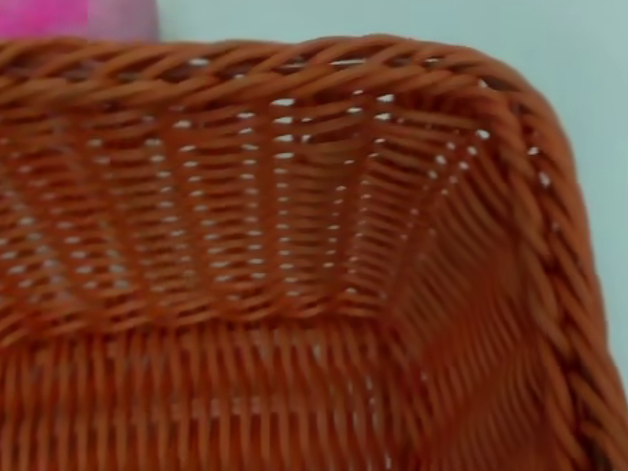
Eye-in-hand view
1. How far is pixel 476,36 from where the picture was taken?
The depth of pixel 476,36 is 447 mm.
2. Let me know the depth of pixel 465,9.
The depth of pixel 465,9 is 455 mm.
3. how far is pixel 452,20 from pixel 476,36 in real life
The 3D distance between pixel 476,36 and pixel 452,20 comes to 15 mm.
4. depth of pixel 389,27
The camera is separated from pixel 389,27 by 435 mm.
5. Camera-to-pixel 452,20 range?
From the lens, pixel 452,20 is about 449 mm away.
